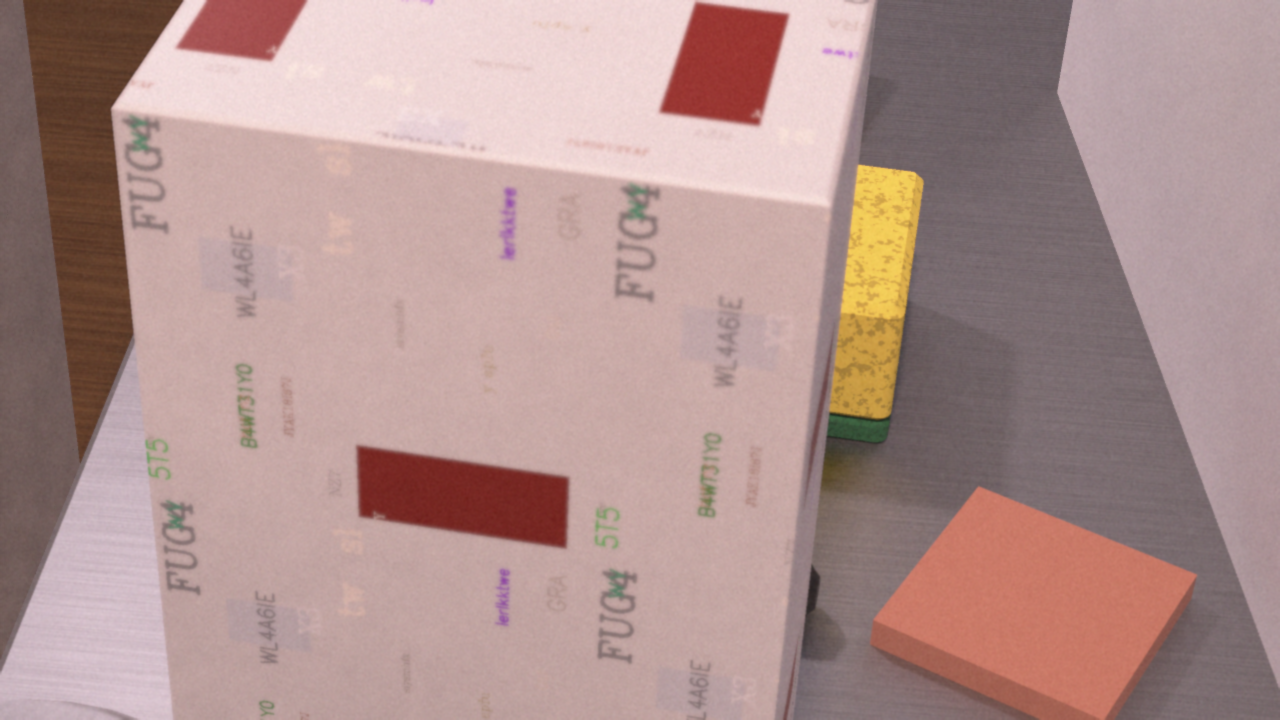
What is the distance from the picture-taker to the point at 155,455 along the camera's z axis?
37.9cm

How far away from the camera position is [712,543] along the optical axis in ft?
1.211

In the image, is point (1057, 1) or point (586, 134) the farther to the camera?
point (1057, 1)

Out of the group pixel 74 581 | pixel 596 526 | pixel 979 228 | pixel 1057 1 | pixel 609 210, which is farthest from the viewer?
pixel 1057 1

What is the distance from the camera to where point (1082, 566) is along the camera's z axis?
521 millimetres

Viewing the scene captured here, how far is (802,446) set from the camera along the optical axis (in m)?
0.355

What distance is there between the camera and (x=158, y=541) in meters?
0.390

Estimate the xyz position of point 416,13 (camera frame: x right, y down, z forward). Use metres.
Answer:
(-0.033, -0.051, 0.364)

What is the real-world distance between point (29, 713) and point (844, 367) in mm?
268

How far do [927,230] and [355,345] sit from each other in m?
0.299

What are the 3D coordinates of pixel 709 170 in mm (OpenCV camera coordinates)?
(9, -26, 334)

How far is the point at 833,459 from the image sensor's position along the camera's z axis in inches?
21.92

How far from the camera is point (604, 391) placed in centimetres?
35.5

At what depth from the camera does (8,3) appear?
1092 millimetres

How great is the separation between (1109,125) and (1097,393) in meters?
0.088

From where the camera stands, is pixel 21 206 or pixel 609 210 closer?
pixel 609 210
